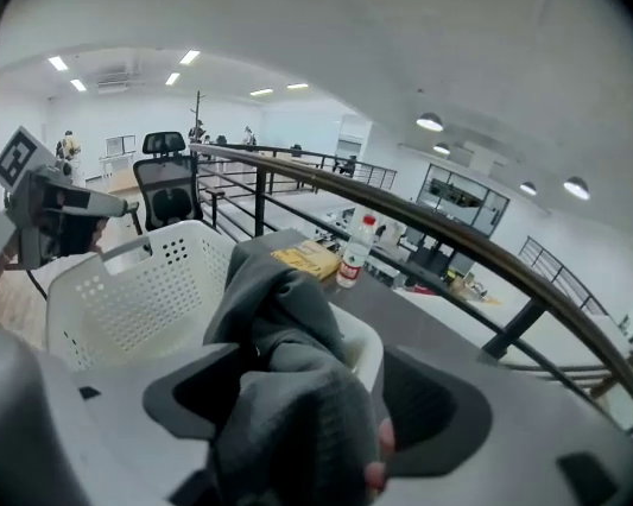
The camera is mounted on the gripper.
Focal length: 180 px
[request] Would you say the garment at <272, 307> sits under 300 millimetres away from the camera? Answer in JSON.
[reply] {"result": true}
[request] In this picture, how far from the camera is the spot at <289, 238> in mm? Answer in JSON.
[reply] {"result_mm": 713}
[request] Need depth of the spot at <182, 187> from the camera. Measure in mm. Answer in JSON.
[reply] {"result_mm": 1232}
